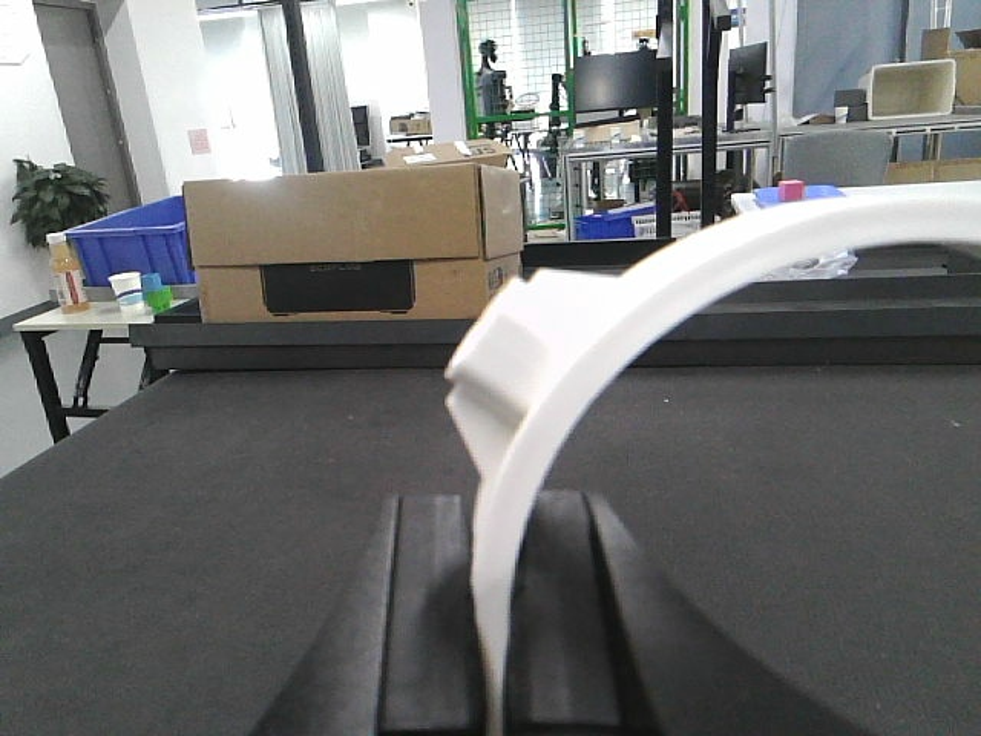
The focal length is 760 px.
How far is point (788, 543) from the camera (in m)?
0.64
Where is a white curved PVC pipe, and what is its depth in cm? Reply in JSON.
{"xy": [557, 336], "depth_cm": 8.7}
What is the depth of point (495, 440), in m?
0.09
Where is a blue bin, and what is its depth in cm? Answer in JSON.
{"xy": [141, 238], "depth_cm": 175.3}
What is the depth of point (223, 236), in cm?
112.2
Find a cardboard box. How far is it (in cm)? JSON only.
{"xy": [376, 244], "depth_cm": 107.6}
